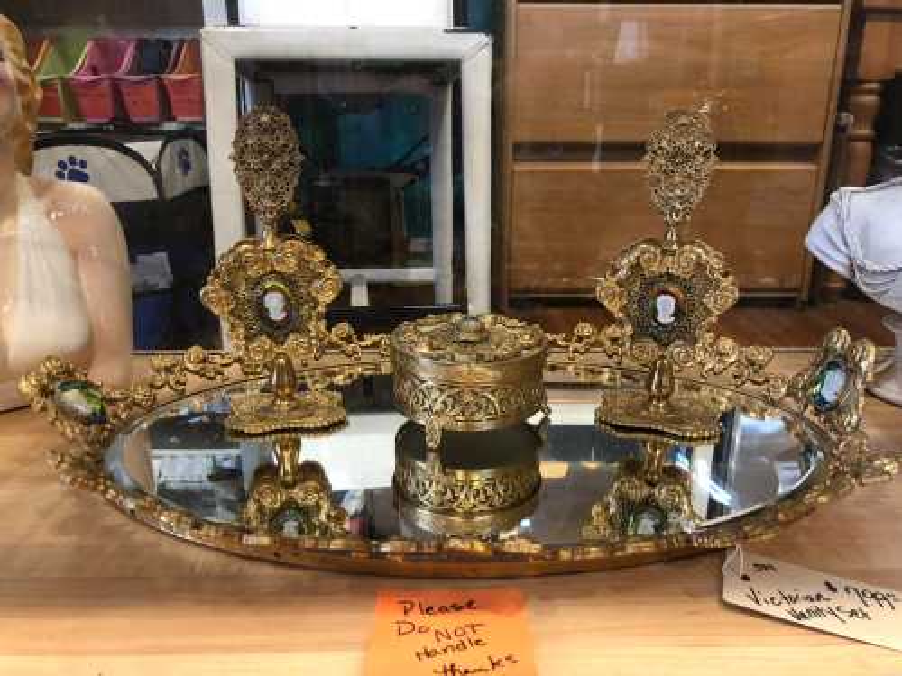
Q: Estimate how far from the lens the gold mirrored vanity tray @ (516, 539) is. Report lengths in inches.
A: It's about 27.3 in away.
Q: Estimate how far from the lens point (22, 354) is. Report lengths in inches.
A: It's about 34.2 in away.
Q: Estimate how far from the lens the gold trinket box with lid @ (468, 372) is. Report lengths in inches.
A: It's about 28.8 in away.
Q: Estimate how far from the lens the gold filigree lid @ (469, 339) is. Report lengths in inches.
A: It's about 29.6 in away.
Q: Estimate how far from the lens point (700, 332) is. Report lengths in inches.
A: It's about 31.6 in away.
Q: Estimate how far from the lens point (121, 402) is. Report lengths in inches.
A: It's about 32.5 in away.
